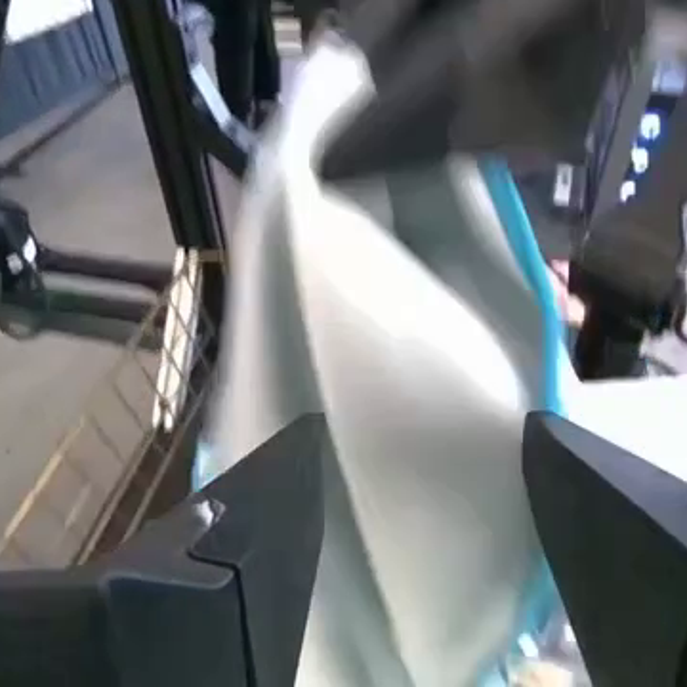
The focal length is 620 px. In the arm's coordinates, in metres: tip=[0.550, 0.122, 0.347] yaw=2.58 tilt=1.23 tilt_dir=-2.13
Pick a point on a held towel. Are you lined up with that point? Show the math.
Held towel: pixel (405, 363)
Where the gripper would land, going straight down: (437, 495)
Gap right in the image: about -0.006 m
Gap up in the image: about 0.014 m
Image right, in the arm's axes = (cos(yaw), sin(yaw)) = (cos(2.58), sin(2.58)) = (-0.846, 0.533)
Image up, in the arm's axes = (-sin(yaw), cos(yaw)) = (-0.533, -0.846)
Move = gap right * image right + gap up * image up = -0.006 * (-0.846, 0.533) + 0.014 * (-0.533, -0.846) = (-0.002, -0.015) m
Target = tip + move = (0.550, 0.122) + (-0.002, -0.015) = (0.548, 0.107) m
Length of the move = sqrt((-0.002)^2 + (-0.015)^2) = 0.015 m
Lined up (within 0.02 m)? 0.015 < 0.02, so yes
